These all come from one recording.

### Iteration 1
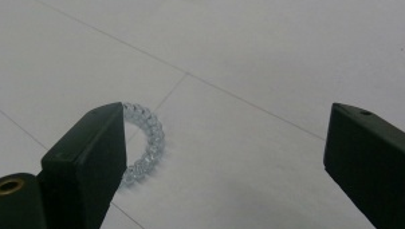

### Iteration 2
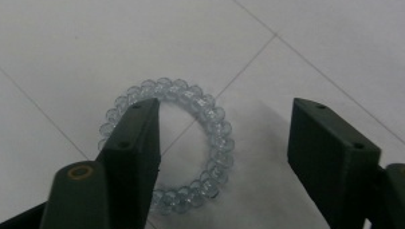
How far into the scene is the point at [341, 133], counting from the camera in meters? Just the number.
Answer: 0.073
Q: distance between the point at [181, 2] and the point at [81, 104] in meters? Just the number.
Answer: 0.064
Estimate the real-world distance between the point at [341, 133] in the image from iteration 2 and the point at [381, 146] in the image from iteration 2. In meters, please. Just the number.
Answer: 0.060
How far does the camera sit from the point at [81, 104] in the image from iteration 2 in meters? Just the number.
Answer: 0.126
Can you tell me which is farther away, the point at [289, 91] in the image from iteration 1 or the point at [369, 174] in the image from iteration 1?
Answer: point at [289, 91] in the image from iteration 1
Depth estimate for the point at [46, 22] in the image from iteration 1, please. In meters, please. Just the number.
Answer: 0.245
